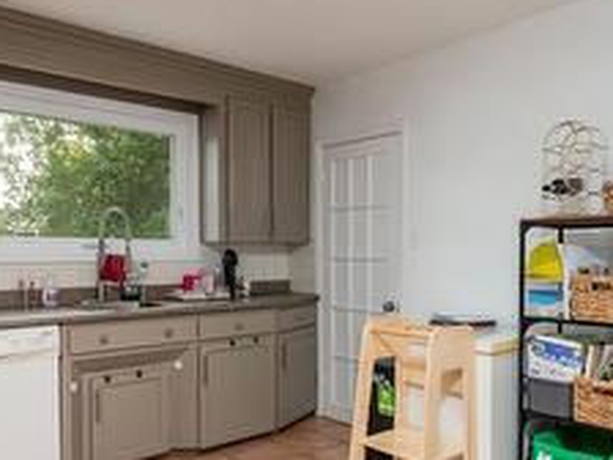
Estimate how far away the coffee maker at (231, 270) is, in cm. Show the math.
Edges: (229, 248), (231, 299)
Actual size: about 34.6 cm
Apparent size = sqrt((231 - 229)^2 + (299 - 248)^2) = 51 px
Focal length: about 590 px
Distance = focal length * actual size / apparent size = 590 * 34.6 / 51 = 400.3 cm
